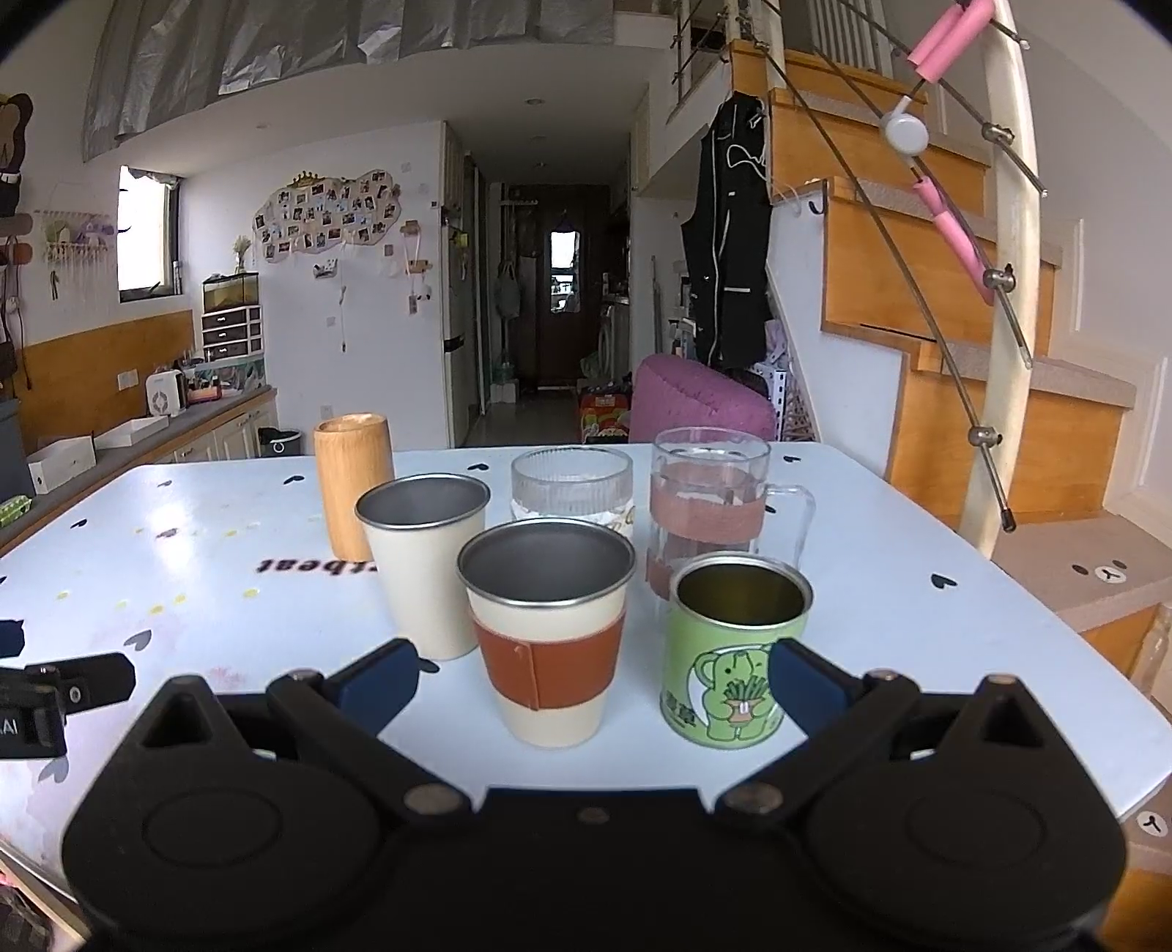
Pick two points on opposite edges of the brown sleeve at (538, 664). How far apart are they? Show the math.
Physical size ~ 6.2 cm
Endpoints: (486, 667), (616, 661)
Size in pixels = sqrt((616 - 486)**2 + (667 - 661)**2) = 130 px
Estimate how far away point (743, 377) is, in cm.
115.7
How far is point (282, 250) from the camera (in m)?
2.458
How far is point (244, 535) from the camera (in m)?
0.495
